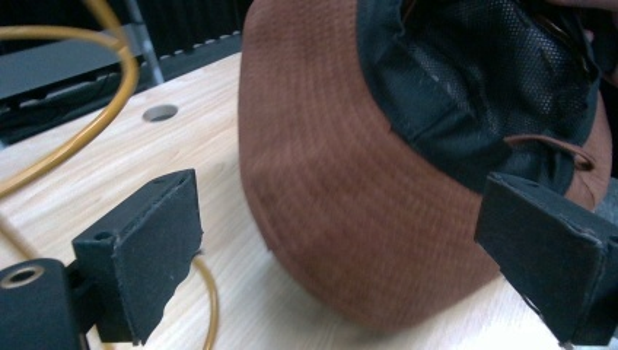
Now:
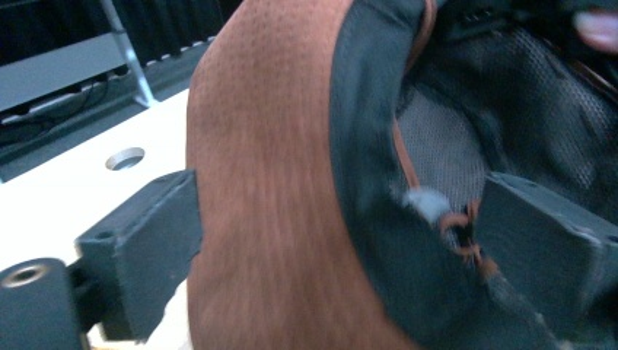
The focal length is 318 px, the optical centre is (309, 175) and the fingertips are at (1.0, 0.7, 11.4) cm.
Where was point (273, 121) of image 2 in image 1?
[314, 28]
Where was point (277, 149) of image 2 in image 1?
[316, 47]
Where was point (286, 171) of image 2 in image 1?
[322, 61]
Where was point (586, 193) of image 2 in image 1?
[546, 116]
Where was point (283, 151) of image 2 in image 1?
[320, 48]
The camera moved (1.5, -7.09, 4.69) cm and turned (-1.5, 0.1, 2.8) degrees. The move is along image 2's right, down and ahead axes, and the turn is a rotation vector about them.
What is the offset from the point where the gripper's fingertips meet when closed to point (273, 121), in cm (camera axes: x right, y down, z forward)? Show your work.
Match in image 1: (314, 28)
Lens distortion: small
Without the rotation = (314, 28) rotated by (1.5, -0.1, -2.8) degrees = (306, 18)
Disparity in y = 18 − 121 = -103 px
Pixels from centre = 18 − 175 = -157 px
Depth = (focal length × move down − pixels from centre × move ahead) ÷ disparity = (318 × (-7.09) − (-157) × 4.69) ÷ (-103) = (-2254.62 − (-736.33)) ÷ (-103) = -1518.29 ÷ (-103) = 14.7 cm
Right of the camera = (x − centre x) × depth ÷ focal length = (273 − 309) × 14.7 ÷ 318 = -1.7 cm
Down from the camera = (y − centre y) × depth ÷ focal length = (121 − 175) × 14.7 ÷ 318 = -2.5 cm
From the fingertips = (right, down, depth) − fingertips = (-1.7, -2.5, 14.7) − (1.0, 0.7, 11.4) = (-2.7, -3.2, 3.3) cm
Between the fingers? no
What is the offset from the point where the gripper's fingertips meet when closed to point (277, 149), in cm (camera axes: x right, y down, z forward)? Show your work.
Match in image 1: (316, 47)
Lens distortion: small
Without the rotation = (316, 47) rotated by (1.5, -0.1, -2.8) degrees = (309, 37)
Disparity in y = 37 − 149 = -112 px
Pixels from centre = 37 − 175 = -138 px
Depth = (focal length × move down − pixels from centre × move ahead) ÷ disparity = (318 × (-7.09) − (-138) × 4.69) ÷ (-112) = (-2254.62 − (-647.22)) ÷ (-112) = -1607.4 ÷ (-112) = 14.4 cm
Right of the camera = (x − centre x) × depth ÷ focal length = (277 − 309) × 14.4 ÷ 318 = -1.4 cm
Down from the camera = (y − centre y) × depth ÷ focal length = (149 − 175) × 14.4 ÷ 318 = -1.2 cm
From the fingertips = (right, down, depth) − fingertips = (-1.4, -1.2, 14.4) − (1.0, 0.7, 11.4) = (-2.4, -1.9, 3.0) cm
Between the fingers? no
